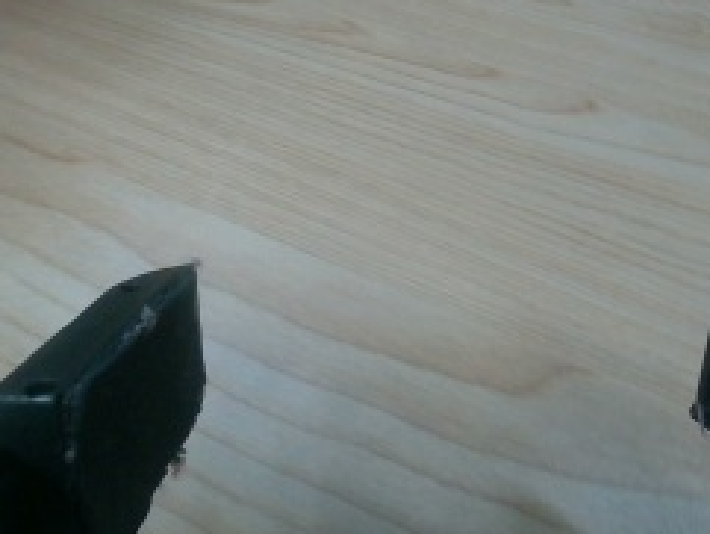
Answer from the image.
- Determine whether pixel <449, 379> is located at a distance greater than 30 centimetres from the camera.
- no
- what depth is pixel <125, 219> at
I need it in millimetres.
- 160 millimetres
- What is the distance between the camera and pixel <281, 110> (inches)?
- 7.4 inches
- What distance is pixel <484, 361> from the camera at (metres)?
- 0.140 metres
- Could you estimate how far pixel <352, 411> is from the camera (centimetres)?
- 13.1 centimetres
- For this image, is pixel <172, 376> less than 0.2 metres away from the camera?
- yes
